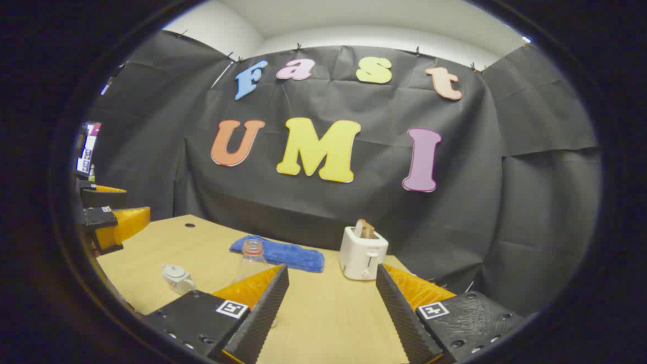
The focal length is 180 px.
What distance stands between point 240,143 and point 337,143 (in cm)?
58.4

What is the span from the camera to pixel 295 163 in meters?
0.842

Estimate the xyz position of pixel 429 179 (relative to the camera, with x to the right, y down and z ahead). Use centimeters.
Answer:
(41.5, -1.6, 61.7)

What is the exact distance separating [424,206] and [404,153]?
26.5cm

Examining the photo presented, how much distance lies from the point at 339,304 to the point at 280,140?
0.844 m

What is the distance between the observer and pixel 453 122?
60.9 cm

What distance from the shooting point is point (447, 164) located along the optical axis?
60.3 centimetres

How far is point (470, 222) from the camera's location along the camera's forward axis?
20.45 inches

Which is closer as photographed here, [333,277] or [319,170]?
[333,277]

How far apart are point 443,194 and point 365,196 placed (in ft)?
1.099

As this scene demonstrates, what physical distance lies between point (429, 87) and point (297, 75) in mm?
788

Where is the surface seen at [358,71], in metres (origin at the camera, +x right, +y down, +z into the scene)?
(0.185, -0.738, 0.836)

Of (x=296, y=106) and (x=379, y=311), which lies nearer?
(x=379, y=311)

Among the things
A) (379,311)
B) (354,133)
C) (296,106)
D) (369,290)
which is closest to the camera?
(379,311)

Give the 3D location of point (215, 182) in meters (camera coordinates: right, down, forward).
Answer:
(-0.653, -0.007, 0.937)

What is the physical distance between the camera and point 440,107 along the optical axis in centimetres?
65.5

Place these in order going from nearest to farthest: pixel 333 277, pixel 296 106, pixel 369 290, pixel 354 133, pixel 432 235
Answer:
pixel 369 290 < pixel 333 277 < pixel 432 235 < pixel 354 133 < pixel 296 106

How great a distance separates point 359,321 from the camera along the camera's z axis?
27.6 centimetres

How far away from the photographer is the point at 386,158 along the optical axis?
0.704 meters

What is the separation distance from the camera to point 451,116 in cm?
61.7

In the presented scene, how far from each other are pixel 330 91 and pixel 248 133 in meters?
0.543

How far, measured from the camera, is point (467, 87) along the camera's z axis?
1.892 feet

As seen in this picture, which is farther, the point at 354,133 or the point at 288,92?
the point at 288,92
